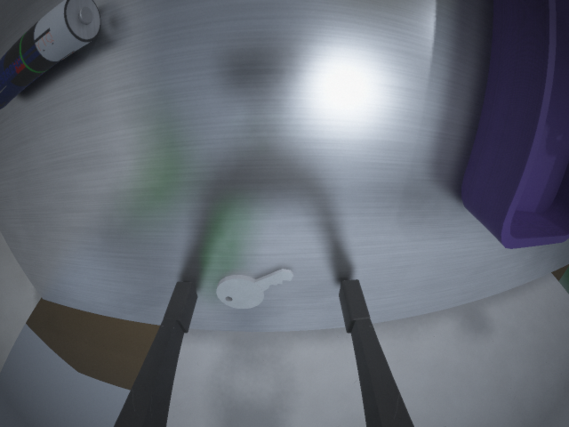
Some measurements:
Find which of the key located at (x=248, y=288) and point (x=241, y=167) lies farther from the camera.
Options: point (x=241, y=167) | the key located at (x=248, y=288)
the key located at (x=248, y=288)
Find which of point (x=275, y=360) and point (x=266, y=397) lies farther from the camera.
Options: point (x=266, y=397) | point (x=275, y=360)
point (x=275, y=360)
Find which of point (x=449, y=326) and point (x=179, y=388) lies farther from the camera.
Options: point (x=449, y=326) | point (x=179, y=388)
point (x=449, y=326)
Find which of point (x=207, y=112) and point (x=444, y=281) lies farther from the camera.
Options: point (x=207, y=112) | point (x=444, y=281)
point (x=444, y=281)
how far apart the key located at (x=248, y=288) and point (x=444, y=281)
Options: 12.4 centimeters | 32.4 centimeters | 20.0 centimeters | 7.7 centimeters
12.4 centimeters
